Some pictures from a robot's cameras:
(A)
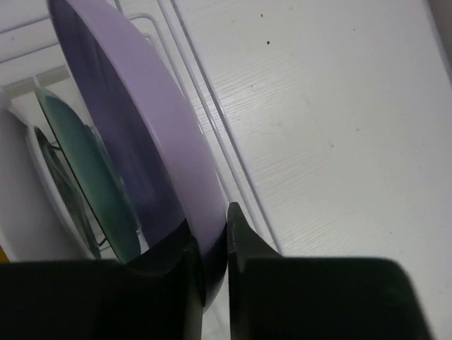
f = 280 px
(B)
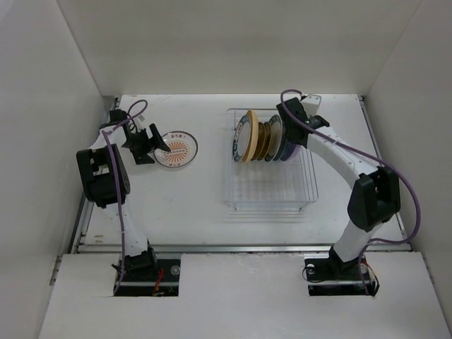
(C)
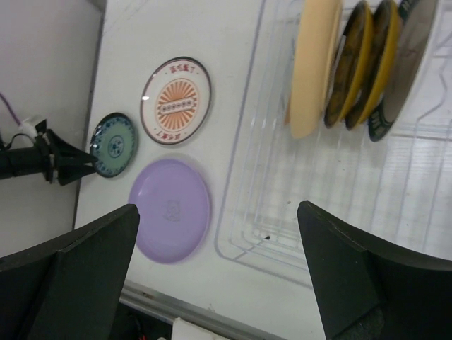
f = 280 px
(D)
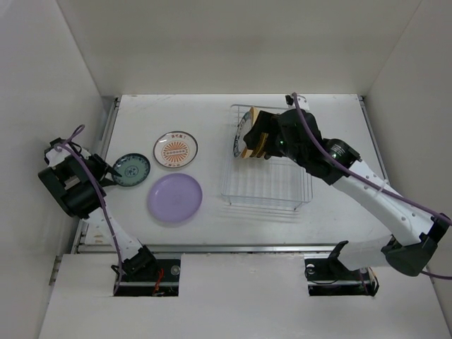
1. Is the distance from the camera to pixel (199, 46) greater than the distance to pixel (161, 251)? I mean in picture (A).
Yep
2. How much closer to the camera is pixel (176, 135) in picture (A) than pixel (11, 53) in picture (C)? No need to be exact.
0.52 meters
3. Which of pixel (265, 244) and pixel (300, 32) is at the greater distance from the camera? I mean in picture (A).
Pixel (300, 32)
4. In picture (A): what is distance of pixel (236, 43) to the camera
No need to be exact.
0.30 meters
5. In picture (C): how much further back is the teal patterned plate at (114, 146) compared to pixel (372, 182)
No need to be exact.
0.25 meters
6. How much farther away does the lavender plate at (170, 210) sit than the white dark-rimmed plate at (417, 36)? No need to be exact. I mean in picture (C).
0.31 meters
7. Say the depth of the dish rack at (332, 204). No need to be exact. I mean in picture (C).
0.41 meters
